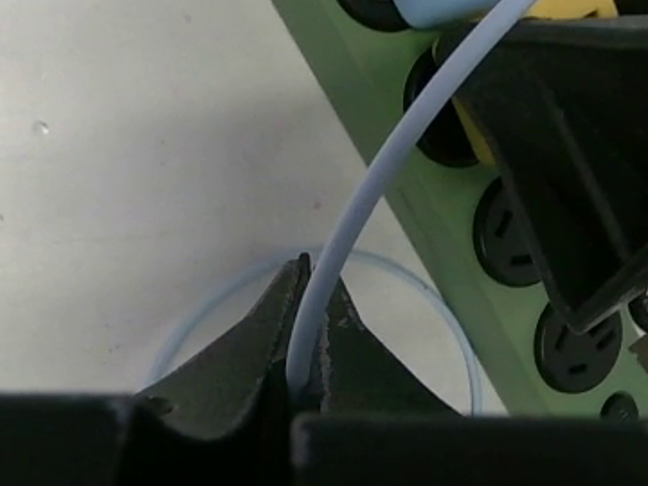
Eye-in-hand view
(1) Which is nearer in depth, the spot at pixel (319,126) or the spot at pixel (549,193)?
Solution: I'd say the spot at pixel (549,193).
(2) How far into the scene is the spot at pixel (575,135), counting from the camera?
Solution: I'd say 0.145 m.
(3) From this vantage point, how far off is the spot at pixel (256,168)?
Solution: 0.211 m or so.
(4) is the spot at pixel (386,305) more distant from the lens than the spot at pixel (324,53)
Solution: yes
(5) the depth at the spot at pixel (227,215)?
Solution: Depth: 0.209 m.
(6) Straight-line distance, the spot at pixel (386,305) to the spot at pixel (256,168)?
Solution: 0.063 m or so.
(7) So how far is the spot at pixel (319,126) from the spot at pixel (549,193)?
Solution: 0.081 m
